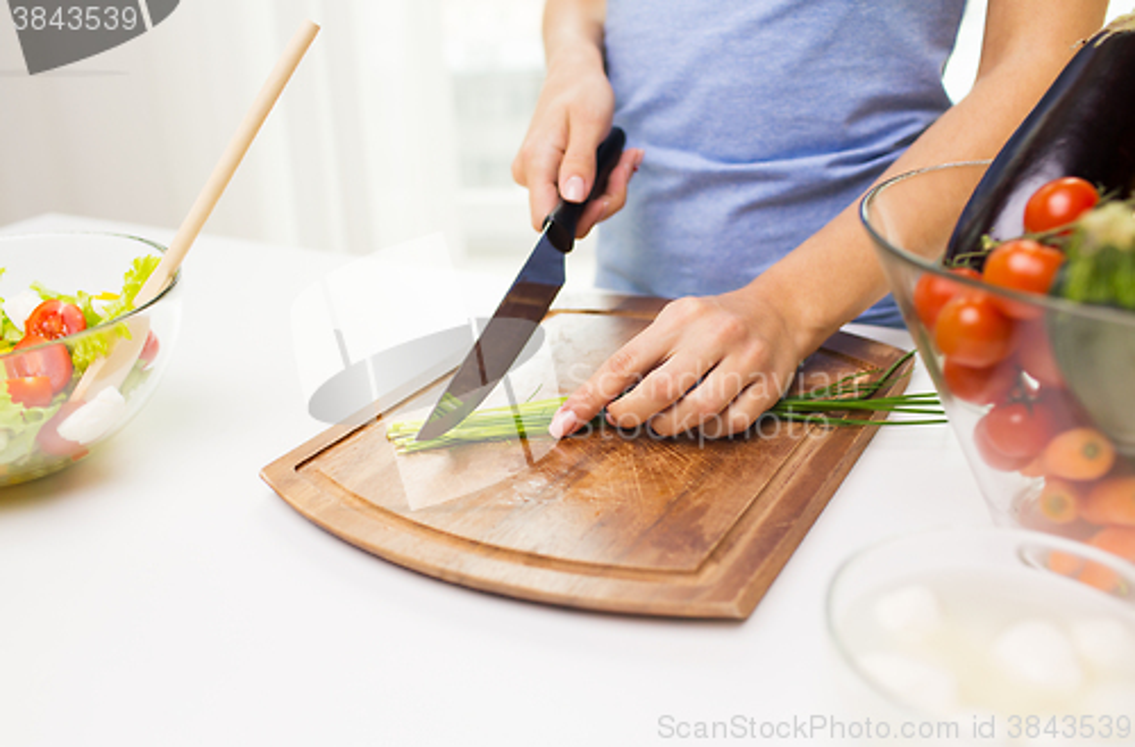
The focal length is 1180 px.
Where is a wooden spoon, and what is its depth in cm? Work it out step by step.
Position in the image: (194, 221)
Edge pixels: (85, 398), (312, 26)
Size in pixels = √((312 − 85)² + (398 − 26)²) = 436 px
Physical size ≈ 24.6 cm
Distance from the camera = focal length × physical size ÷ size in pixels = 1180 × 24.6 ÷ 436 = 66.6 cm
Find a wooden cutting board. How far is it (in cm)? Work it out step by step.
Position in the image: (589, 491)
Edge pixels: (289, 500), (843, 477)
Size in pixels = √((843 − 289)² + (500 − 477)²) = 554 px
Physical size ≈ 30.0 cm
Distance from the camera = focal length × physical size ÷ size in pixels = 1180 × 30.0 ÷ 554 = 63.9 cm
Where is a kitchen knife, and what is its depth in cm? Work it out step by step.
Position in the image: (520, 305)
Edge pixels: (430, 439), (625, 135)
Size in pixels = √((625 − 430)² + (439 − 135)²) = 361 px
Physical size ≈ 23.7 cm
Distance from the camera = focal length × physical size ÷ size in pixels = 1180 × 23.7 ÷ 361 = 77.5 cm
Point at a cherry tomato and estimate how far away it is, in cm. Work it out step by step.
Position in the image: (1022, 273)
Edge pixels: (1004, 309), (1036, 241)
Size in pixels = √((1036 − 1004)² + (309 − 241)²) = 75 px
Physical size ≈ 3.1 cm
Distance from the camera = focal length × physical size ÷ size in pixels = 1180 × 3.1 ÷ 75 = 48.8 cm
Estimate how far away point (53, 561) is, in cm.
62.0
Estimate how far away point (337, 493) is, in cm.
65.8
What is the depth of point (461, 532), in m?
0.615
